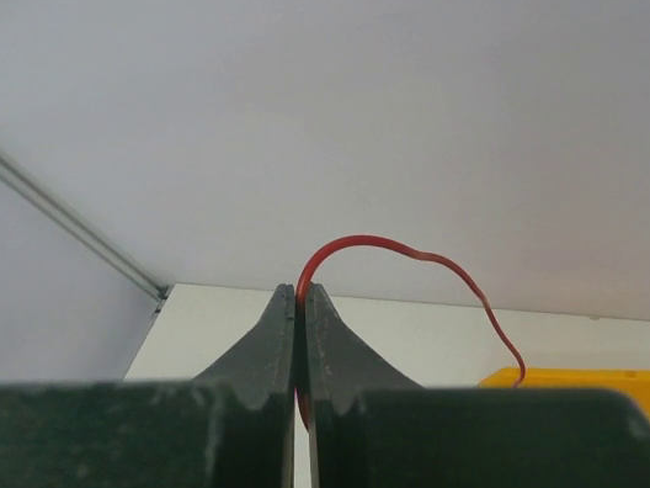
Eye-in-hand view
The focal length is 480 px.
Comparing how far the surface at column 593, row 428 and the surface at column 191, row 376 are from the camera, the nearer is the surface at column 593, row 428.
The straight-line distance between the surface at column 593, row 428 and the surface at column 249, row 150 is 488 millimetres.
The distance from the camera to the surface at column 249, row 150 is 498 millimetres.
The z-distance from the camera to the surface at column 35, row 142 is 637 millimetres.
From the look of it, the surface at column 204, row 149 is 522 millimetres from the camera.
The camera is separated from the surface at column 550, row 109 by 346 millimetres.
From where the picture was taken, the surface at column 478, row 184 is about 431 millimetres away.
